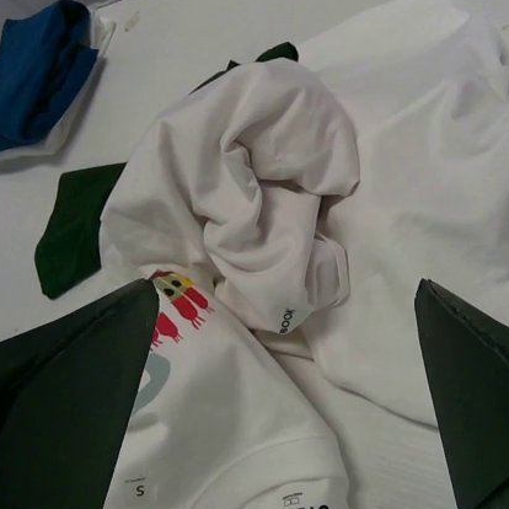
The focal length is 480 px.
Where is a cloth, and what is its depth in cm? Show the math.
Pixel: (42, 64)
Opposite edges: (12, 147), (64, 0)
Apparent span = sqrt((64 - 12)^2 + (147 - 0)^2) = 156 px
Actual span ≈ 20.9 cm
Distance from the camera = focal length * actual span / apparent span = 480 * 20.9 / 156 = 64.3 cm
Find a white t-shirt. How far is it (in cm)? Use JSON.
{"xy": [228, 445], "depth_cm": 30.5}
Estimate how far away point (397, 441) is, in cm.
31.3
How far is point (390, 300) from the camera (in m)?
0.311
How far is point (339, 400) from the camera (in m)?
0.342
